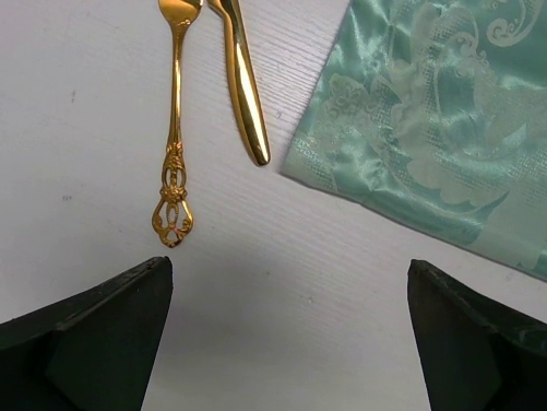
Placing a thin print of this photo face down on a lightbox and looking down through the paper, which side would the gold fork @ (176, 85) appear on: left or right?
right
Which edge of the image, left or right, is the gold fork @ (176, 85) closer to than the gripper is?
left
